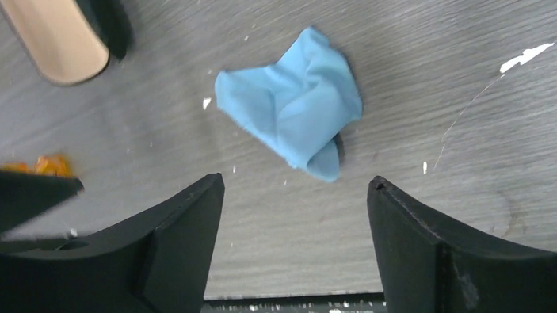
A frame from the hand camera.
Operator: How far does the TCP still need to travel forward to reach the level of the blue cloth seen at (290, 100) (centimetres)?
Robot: 10.7
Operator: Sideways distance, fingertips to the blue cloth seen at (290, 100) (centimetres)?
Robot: left 0.3
